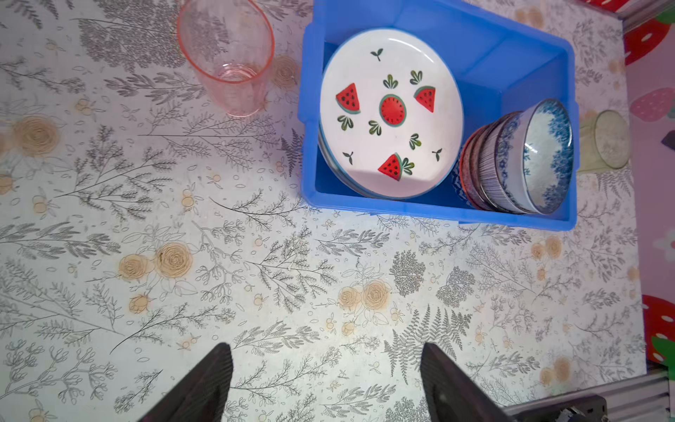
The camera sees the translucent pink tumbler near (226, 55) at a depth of 30.0 centimeters.
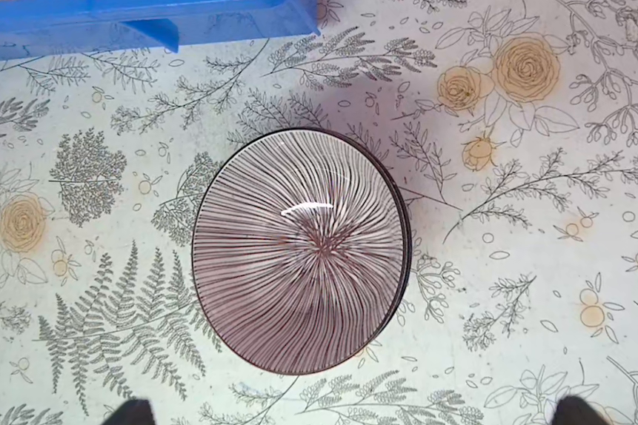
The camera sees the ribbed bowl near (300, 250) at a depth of 29.6 centimeters.
